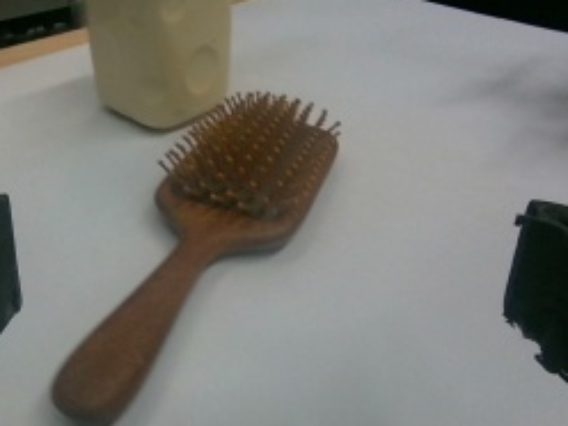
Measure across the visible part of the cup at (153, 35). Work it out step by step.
Actual size: about 9.9 cm
Endpoints: (88, 35), (230, 35)
Size in the image = 230 - 88 = 142 px
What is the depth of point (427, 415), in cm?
18.9
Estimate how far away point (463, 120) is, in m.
0.383
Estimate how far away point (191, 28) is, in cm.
31.7
